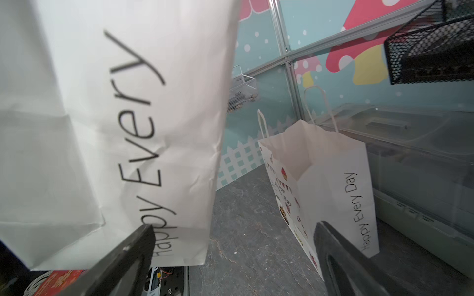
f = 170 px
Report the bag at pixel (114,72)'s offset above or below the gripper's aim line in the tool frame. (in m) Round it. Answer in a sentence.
In the tool frame, the up-or-down offset from the tool line to the bag at pixel (114,72) is 0.08 meters up.
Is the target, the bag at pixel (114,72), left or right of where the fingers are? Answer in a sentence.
The side of the gripper that the bag at pixel (114,72) is on is the left.
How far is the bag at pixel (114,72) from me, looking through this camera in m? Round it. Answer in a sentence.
The bag at pixel (114,72) appears at a camera distance of 0.06 meters.
